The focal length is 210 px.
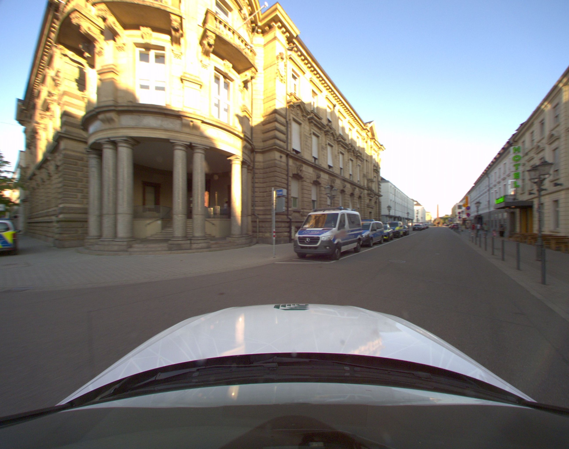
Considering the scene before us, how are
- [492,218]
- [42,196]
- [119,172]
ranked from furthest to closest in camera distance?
1. [492,218]
2. [42,196]
3. [119,172]

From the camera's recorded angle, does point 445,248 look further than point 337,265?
Yes

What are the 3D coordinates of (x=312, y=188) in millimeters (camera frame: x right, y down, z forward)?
(2487, -3591, 22111)

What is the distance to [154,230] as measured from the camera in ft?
51.9

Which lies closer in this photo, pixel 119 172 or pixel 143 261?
pixel 143 261

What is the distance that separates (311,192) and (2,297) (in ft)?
61.6

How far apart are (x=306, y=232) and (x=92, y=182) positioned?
52.8 ft

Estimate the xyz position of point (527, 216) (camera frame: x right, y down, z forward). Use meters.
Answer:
(26.38, -0.77, 23.52)

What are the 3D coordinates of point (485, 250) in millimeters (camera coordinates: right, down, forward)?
(12013, 1656, 12972)

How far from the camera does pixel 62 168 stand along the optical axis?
1399cm

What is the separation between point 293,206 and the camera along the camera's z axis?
1968 cm

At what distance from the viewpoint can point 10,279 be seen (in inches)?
258

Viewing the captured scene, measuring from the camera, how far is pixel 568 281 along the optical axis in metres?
6.02

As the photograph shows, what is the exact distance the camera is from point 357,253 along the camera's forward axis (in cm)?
1135

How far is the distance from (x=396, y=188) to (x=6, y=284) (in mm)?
64505

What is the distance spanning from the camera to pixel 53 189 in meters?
17.4

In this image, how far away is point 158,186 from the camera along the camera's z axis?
18882mm

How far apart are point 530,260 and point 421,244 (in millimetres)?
6279

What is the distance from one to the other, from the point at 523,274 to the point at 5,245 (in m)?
22.2

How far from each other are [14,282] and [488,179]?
6027 cm

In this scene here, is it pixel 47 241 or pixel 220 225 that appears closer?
pixel 220 225

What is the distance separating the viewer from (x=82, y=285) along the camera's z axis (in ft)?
19.5

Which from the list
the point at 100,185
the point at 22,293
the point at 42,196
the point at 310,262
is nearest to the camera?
the point at 22,293
